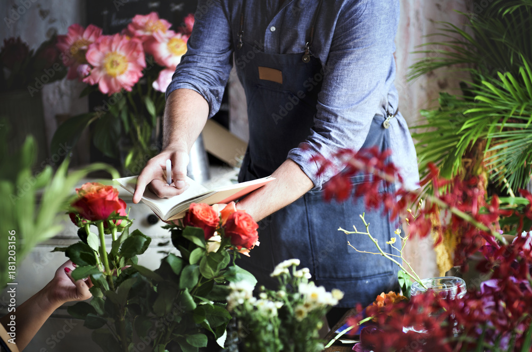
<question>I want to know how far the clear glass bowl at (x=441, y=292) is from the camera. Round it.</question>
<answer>1.0 m</answer>
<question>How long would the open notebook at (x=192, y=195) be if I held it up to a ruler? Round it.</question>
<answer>0.3 m</answer>
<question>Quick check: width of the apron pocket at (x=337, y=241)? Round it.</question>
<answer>0.2 m</answer>
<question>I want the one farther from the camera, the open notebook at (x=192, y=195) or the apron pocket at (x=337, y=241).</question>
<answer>the apron pocket</answer>
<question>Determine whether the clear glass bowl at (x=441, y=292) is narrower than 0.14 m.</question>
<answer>yes</answer>
